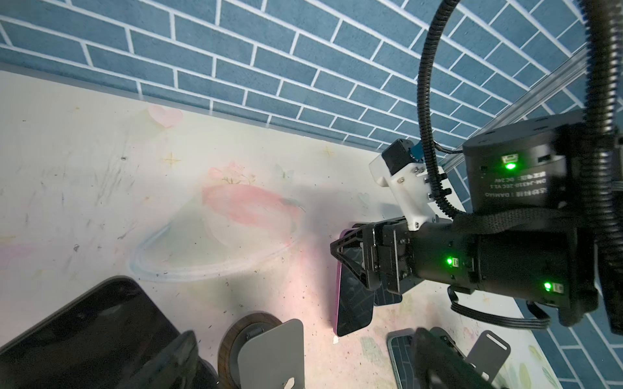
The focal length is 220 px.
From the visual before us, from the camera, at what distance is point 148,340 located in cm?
14.6

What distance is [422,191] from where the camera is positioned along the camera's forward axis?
0.227 m

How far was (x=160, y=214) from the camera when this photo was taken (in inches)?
12.33

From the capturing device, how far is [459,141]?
27.20 inches

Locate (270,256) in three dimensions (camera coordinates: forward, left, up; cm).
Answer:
(34.9, 5.2, -6.6)

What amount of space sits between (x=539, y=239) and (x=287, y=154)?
40.4 centimetres

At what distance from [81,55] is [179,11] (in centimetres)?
18.1

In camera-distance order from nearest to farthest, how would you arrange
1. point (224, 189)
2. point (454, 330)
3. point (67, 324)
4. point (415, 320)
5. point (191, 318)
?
point (67, 324) < point (191, 318) < point (224, 189) < point (415, 320) < point (454, 330)

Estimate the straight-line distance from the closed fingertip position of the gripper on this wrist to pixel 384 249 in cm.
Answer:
13.8

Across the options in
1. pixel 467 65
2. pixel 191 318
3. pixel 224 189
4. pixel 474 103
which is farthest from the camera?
pixel 474 103

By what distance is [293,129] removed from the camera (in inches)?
21.35

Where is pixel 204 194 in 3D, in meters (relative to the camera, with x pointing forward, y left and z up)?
(0.353, 0.160, 0.027)

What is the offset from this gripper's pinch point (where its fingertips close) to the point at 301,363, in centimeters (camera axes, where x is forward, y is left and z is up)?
(14.3, 0.1, -10.2)

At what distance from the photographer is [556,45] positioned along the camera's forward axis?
46.6cm

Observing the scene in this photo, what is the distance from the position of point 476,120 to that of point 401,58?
35.1 centimetres

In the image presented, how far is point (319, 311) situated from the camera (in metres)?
0.338

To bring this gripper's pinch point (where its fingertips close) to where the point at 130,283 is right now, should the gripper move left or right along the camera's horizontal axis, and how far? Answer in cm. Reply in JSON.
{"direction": "left", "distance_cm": 10.9}

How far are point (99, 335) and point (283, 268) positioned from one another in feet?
0.775

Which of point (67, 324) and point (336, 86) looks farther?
point (336, 86)

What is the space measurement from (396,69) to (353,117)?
12.6 cm

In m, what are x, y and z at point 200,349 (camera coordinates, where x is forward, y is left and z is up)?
(0.259, 0.122, -0.151)

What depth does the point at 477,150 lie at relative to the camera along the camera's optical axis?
134 mm

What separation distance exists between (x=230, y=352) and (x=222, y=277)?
0.294ft

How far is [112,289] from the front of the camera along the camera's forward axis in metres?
0.133

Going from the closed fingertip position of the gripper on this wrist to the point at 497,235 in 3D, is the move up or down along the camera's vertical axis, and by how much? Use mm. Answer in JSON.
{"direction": "up", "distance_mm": 36}

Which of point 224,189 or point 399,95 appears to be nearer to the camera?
point 224,189

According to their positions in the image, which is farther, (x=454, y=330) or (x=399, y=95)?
(x=399, y=95)
